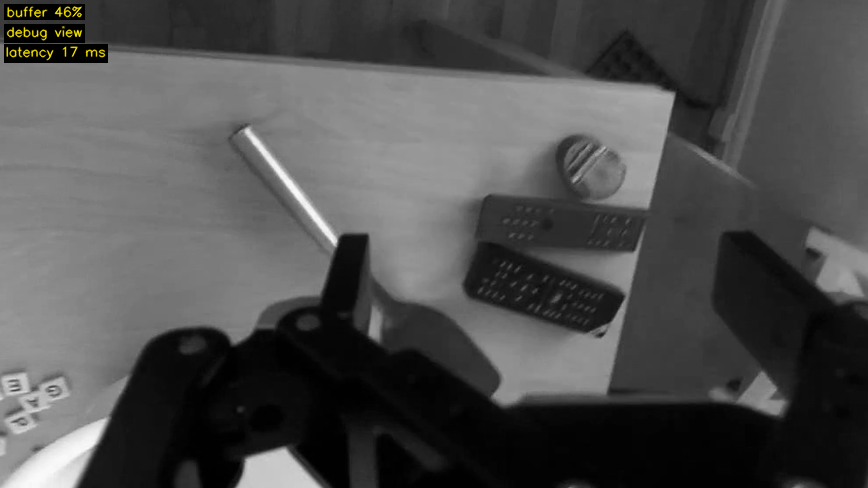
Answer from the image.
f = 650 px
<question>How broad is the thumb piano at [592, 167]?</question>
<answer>6.5 cm</answer>
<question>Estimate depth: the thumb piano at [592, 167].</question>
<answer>55.1 cm</answer>
